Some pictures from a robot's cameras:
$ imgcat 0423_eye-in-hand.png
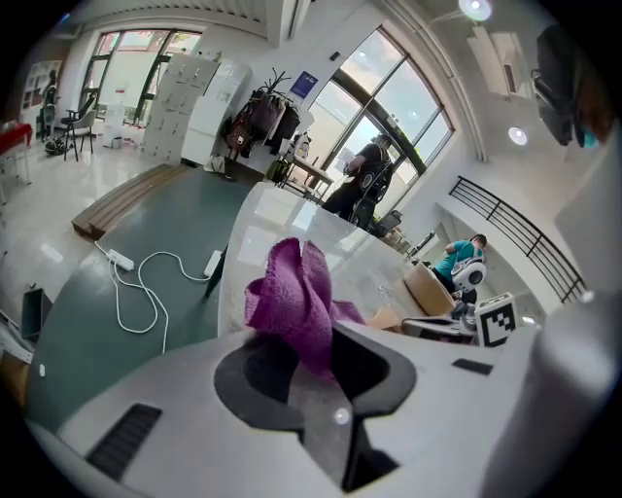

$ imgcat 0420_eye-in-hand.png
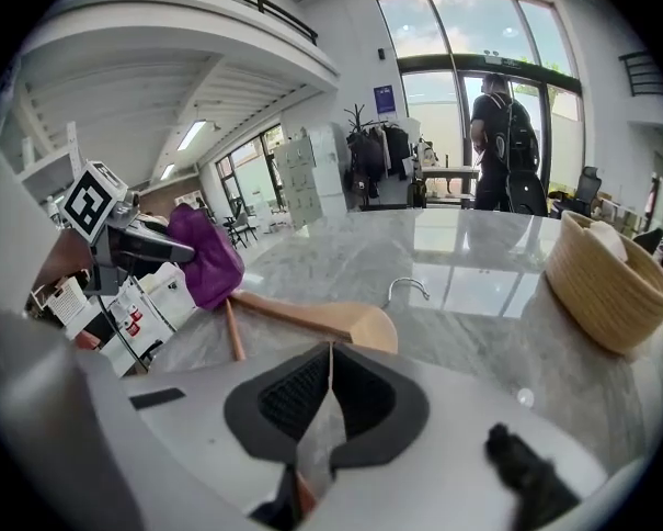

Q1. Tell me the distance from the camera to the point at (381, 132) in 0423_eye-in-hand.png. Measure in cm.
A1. 273 cm.

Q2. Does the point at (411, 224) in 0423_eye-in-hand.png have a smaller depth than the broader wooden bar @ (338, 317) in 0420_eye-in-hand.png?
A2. No.

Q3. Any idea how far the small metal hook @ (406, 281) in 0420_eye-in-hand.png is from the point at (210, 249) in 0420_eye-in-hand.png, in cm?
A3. 28 cm.

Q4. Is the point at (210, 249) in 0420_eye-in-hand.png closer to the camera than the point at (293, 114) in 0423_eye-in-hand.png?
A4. Yes.

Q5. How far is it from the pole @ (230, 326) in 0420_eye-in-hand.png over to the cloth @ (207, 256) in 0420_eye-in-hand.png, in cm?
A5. 11 cm.

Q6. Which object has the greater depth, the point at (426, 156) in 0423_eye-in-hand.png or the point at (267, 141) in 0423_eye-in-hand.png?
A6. The point at (426, 156) in 0423_eye-in-hand.png.

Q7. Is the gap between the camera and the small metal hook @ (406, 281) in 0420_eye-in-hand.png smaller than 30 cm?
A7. Yes.

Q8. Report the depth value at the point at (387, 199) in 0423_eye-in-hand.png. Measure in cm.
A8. 400 cm.

